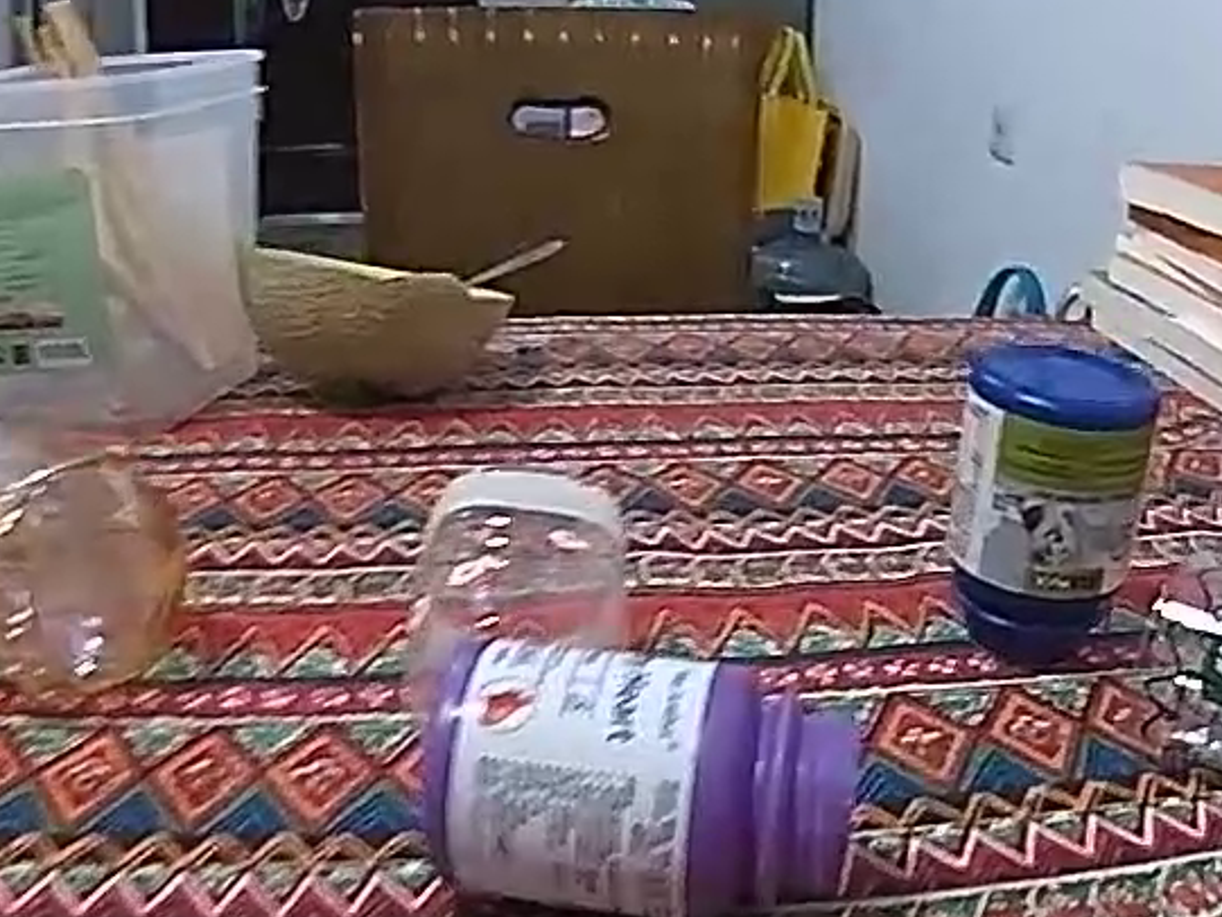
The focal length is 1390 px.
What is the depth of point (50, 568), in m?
0.39
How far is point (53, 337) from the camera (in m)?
0.62
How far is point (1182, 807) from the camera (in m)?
0.38
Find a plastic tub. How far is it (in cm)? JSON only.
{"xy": [89, 211], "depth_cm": 59.9}
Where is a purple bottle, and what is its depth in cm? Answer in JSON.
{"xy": [579, 782], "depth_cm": 30.4}
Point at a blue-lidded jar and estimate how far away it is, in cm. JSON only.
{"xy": [1055, 425], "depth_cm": 40.9}
